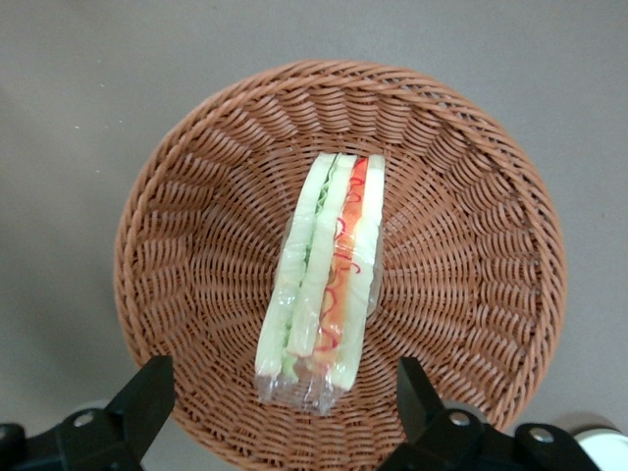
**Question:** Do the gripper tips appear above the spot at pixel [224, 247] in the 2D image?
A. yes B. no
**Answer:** B.

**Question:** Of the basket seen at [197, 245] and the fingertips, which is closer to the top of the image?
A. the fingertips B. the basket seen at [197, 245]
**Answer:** B.

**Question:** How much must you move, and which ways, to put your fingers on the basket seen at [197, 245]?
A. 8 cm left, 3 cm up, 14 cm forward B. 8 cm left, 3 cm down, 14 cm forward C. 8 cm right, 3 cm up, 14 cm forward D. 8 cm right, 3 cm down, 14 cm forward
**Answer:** A.

